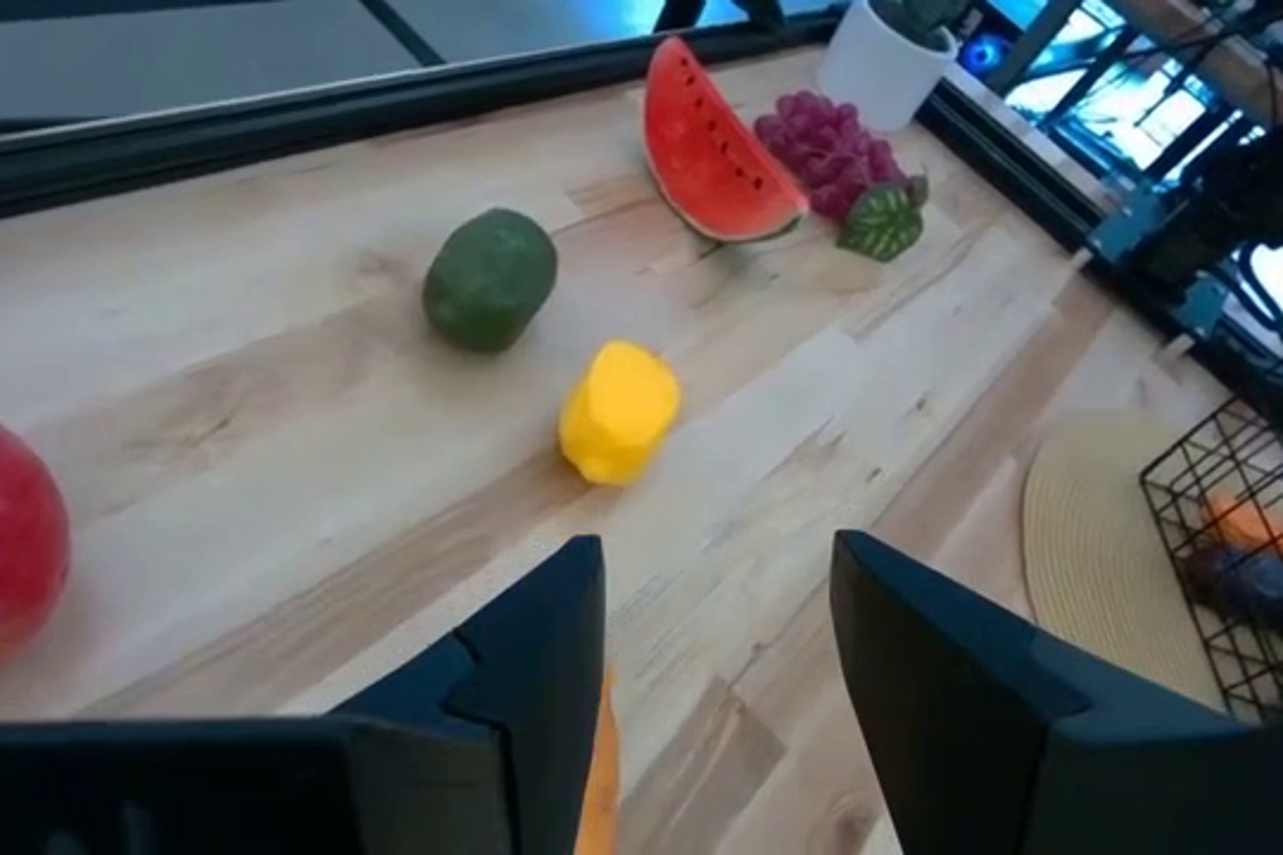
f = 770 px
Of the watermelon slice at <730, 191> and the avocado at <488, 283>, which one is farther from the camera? The watermelon slice
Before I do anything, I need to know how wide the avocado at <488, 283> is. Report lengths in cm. 4.7 centimeters
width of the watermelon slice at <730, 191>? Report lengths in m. 0.063 meters
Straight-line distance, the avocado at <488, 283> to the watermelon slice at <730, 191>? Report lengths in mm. 179 millimeters
